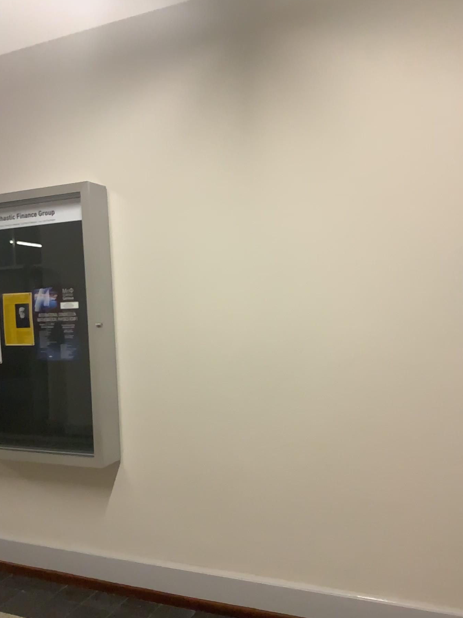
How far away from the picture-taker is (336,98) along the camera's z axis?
8.09 ft

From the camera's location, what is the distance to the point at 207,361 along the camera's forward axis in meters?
2.77

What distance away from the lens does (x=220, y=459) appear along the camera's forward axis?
2.76 metres

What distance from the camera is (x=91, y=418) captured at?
2958 mm

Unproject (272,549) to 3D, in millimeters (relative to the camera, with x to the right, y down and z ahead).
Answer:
(196, 1165, 2668)

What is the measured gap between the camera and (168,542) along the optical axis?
2.89m

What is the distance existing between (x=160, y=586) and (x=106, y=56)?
281cm

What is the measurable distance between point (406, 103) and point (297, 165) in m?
0.52

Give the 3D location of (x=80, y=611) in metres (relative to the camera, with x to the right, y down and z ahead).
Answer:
(-0.77, 1.54, 2.80)

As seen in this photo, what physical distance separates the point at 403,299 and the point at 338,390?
50 cm

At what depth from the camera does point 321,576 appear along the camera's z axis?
2576 mm

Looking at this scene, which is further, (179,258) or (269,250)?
(179,258)

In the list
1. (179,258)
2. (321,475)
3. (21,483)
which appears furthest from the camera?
(21,483)

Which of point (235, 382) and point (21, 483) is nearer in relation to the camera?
point (235, 382)

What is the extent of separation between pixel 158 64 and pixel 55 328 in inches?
59.2

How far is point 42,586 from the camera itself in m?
3.06

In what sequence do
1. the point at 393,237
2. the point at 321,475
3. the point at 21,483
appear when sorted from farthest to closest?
the point at 21,483 → the point at 321,475 → the point at 393,237

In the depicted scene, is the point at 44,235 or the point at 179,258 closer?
the point at 179,258

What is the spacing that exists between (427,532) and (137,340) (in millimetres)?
1649

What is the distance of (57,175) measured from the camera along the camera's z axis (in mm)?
3099

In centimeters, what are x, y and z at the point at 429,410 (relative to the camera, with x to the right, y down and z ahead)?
(84, 43, 235)

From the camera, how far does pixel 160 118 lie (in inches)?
111

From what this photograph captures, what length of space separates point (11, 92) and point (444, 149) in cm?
244
